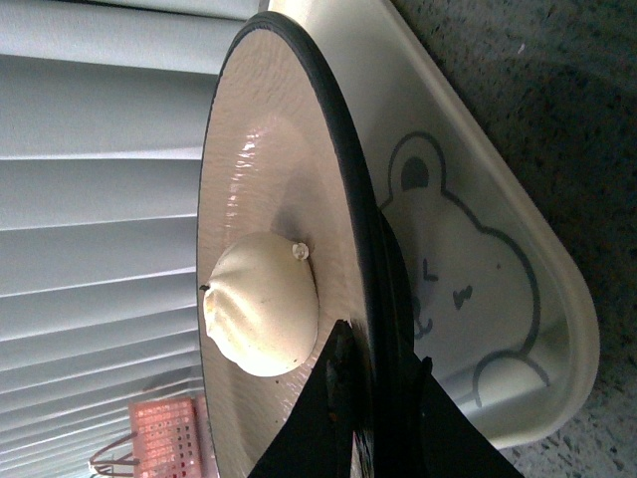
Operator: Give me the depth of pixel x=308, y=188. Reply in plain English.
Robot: The depth is 15.9 cm.
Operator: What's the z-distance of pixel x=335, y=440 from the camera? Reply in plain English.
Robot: Somewhere near 6.2 cm.
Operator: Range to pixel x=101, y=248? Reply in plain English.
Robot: Approximately 56.3 cm.
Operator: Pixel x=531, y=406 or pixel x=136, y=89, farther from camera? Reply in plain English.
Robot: Pixel x=136, y=89 is further.
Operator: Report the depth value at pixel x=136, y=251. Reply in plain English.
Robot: Its depth is about 58.5 cm.
